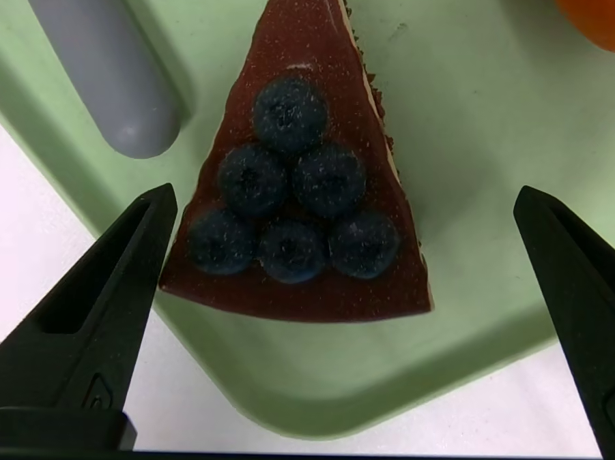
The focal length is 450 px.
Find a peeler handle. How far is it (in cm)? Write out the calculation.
Pixel: (104, 61)
Edges: (66, 74), (143, 31)
Size in the image = √((143 - 66)² + (74 - 31)²) = 88 px
True size ≈ 2.5 cm
Distance from the camera = focal length · true size / size in the image = 450 · 2.5 / 88 = 12.8 cm
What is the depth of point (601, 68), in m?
0.131
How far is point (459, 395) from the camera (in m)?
0.168
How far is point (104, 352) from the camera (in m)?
0.082
